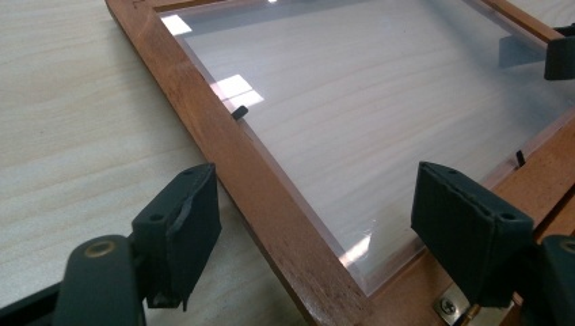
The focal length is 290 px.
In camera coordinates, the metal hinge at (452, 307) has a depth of 3.3 inches.
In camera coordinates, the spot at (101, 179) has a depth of 4.7 inches.
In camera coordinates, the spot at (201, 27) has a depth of 6.7 inches.
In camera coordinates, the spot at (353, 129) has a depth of 6.7 inches.
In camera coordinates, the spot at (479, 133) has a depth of 8.0 inches.
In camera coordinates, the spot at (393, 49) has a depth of 8.5 inches.
